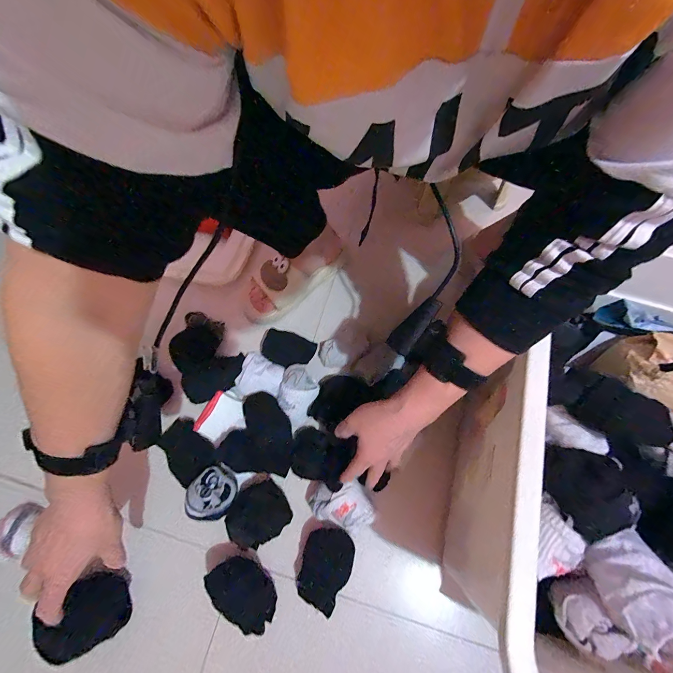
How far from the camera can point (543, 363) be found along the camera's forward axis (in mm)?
295

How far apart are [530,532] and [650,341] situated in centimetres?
30.0

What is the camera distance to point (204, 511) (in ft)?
1.40

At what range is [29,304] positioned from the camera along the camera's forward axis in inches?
7.66

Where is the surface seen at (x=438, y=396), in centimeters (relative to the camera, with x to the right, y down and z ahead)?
(10.0, 5.9, 30.5)

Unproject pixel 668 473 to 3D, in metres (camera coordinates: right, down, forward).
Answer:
(0.353, 0.146, 0.331)

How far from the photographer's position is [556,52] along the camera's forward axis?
0.16 m

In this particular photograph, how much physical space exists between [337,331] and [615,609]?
48.7 centimetres

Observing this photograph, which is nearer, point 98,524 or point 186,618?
point 98,524

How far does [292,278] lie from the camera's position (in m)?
0.58

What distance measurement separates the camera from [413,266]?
658 mm

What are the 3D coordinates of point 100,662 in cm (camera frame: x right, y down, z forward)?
(-29.7, 41.1, 39.2)

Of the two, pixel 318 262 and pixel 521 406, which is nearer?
pixel 521 406

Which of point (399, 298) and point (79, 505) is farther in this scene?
point (399, 298)

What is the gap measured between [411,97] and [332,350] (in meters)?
0.40

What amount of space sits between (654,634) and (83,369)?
1.728 ft

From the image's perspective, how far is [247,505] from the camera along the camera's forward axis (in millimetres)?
461

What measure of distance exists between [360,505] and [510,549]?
23.0cm

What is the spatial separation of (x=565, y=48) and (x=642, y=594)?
43.5cm

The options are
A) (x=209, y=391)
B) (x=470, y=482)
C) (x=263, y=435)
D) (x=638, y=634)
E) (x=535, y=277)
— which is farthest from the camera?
(x=209, y=391)

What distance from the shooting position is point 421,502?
54.6 centimetres

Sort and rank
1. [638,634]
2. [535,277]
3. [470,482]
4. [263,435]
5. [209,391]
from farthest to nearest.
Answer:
[209,391] > [263,435] > [470,482] > [638,634] > [535,277]

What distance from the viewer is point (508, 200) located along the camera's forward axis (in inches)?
28.07
